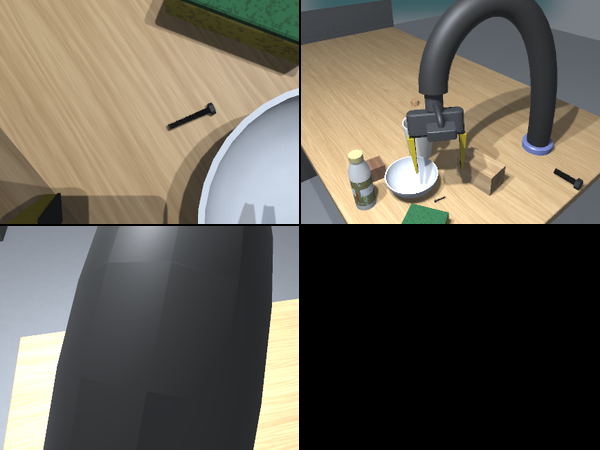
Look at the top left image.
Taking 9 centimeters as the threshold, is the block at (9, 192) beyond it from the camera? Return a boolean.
True
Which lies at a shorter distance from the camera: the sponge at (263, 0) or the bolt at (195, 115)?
The sponge
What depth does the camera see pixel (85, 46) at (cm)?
18.8 centimeters
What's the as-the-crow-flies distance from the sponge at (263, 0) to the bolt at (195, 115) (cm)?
7.1 centimeters
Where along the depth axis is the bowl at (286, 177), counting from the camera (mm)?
168 millimeters
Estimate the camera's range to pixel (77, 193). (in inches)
7.2 inches
